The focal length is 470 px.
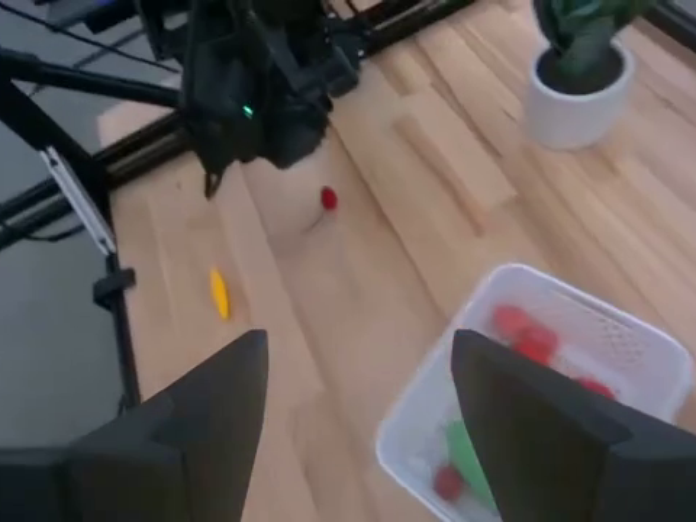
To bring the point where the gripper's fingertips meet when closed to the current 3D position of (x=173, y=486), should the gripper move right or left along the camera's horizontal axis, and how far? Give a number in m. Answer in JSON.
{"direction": "left", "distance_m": 0.025}

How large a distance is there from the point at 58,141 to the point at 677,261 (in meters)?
0.719

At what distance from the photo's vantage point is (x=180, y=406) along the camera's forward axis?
0.067 metres

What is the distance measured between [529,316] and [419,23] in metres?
0.462

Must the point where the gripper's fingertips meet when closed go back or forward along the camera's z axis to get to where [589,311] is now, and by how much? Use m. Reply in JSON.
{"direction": "forward", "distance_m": 0.263}

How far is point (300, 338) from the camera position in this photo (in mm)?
500

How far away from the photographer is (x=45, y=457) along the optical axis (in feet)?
0.109

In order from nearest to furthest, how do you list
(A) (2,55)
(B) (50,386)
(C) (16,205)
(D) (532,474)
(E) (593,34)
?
(D) (532,474), (E) (593,34), (A) (2,55), (C) (16,205), (B) (50,386)

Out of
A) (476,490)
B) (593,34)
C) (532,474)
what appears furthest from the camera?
(593,34)

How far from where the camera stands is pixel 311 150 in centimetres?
43.5

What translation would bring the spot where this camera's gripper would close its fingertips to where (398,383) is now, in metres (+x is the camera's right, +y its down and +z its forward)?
(0.043, 0.098, 0.345)

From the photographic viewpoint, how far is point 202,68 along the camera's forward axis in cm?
33.9

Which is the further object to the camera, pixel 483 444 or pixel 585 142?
pixel 585 142

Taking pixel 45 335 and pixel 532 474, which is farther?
pixel 45 335

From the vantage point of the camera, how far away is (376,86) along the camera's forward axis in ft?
2.123

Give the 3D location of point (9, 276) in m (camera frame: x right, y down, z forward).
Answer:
(-1.360, 0.061, 1.805)

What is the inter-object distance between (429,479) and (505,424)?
1.193 ft

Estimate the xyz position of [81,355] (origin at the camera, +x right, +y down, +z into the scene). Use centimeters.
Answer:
(-90.6, 32.3, 154.7)

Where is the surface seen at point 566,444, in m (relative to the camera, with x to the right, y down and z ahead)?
(0.031, 0.026, 0.068)

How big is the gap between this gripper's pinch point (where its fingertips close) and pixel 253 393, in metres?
0.032

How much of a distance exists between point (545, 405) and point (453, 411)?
1.251ft

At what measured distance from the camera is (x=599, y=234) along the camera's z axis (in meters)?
0.476

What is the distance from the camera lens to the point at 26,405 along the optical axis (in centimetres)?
150.7

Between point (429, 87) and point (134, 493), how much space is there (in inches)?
25.28

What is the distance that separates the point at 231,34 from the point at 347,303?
11.04 inches

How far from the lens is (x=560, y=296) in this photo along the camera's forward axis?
385 millimetres

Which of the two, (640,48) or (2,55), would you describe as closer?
(2,55)
